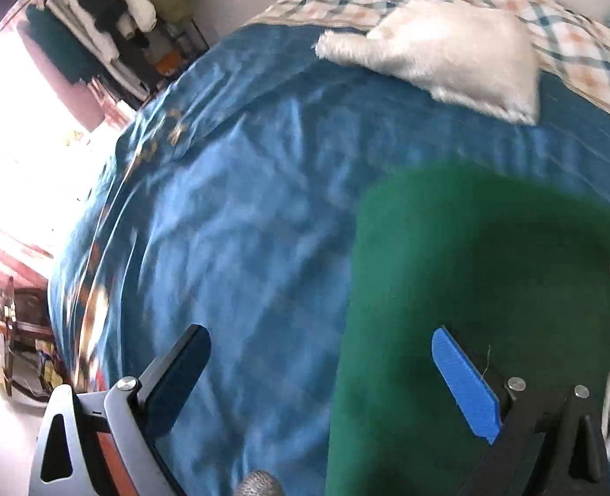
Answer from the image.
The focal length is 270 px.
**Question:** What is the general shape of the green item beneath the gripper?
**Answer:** It is broadly rectangular with rounded corners.

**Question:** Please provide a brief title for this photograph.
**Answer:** Gripper above a blue-covered bed

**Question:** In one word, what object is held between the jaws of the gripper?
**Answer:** Nothing

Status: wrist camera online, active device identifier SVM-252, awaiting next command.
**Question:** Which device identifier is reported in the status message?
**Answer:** SVM-252

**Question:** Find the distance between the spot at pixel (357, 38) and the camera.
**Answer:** about 32.3 cm

